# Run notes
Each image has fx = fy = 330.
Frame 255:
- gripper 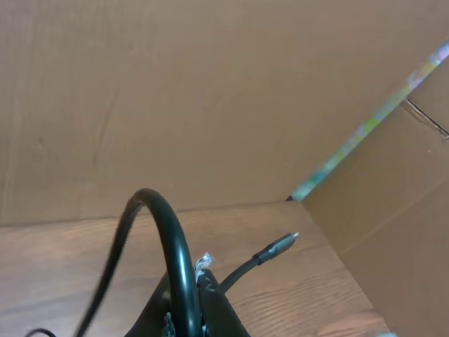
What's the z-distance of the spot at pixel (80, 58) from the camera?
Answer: 428 mm
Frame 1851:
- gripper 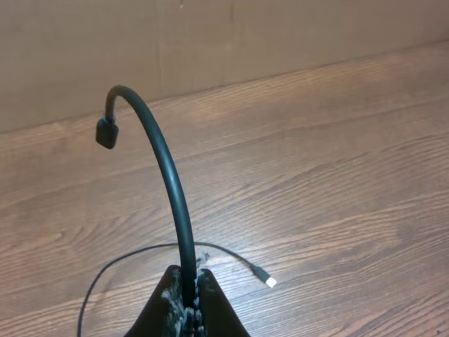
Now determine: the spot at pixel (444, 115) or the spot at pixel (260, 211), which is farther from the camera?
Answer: the spot at pixel (444, 115)
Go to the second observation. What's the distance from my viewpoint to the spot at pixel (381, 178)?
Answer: 691 mm
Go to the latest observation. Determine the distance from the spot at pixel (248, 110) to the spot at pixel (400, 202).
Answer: 360 mm
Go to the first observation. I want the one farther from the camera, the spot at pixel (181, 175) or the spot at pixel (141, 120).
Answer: the spot at pixel (181, 175)
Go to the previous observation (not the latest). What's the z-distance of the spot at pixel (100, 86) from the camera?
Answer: 476 mm
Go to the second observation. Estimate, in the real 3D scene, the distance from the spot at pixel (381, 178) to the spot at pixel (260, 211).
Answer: 265 mm
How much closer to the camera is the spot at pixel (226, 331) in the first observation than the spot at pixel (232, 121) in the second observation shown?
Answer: 667 mm
